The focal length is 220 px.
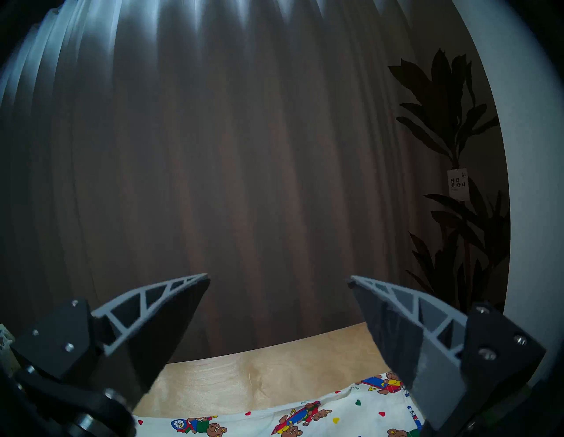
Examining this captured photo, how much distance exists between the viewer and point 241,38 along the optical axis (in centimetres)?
88.2

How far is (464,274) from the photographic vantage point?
771 millimetres

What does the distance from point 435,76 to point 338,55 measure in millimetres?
462

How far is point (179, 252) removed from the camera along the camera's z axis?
900 millimetres

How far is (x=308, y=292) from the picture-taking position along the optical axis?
981 millimetres

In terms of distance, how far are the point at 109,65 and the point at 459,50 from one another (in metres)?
1.898

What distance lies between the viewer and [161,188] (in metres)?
0.875

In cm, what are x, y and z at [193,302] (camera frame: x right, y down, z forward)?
(-3.7, 3.8, 9.1)

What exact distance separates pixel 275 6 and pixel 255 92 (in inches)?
19.68

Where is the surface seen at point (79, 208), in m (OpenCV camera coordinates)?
(-0.914, -0.039, 0.846)

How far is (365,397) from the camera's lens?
0.866 feet

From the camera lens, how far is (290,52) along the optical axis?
2.976ft

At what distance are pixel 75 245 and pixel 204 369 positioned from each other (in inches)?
37.08

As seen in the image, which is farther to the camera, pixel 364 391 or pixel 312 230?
pixel 312 230

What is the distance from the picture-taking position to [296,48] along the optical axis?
90.9 cm

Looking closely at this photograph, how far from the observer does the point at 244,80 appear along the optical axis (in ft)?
2.929

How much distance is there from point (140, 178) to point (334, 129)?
875mm

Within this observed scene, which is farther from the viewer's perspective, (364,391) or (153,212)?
(153,212)

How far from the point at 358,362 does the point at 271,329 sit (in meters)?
0.702

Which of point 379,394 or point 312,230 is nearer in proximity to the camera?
point 379,394

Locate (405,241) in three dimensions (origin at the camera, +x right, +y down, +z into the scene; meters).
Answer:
(0.628, 0.125, 1.022)

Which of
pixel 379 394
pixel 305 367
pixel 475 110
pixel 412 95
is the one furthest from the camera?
pixel 412 95

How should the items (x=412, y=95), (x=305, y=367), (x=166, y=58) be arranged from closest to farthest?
(x=305, y=367) → (x=166, y=58) → (x=412, y=95)
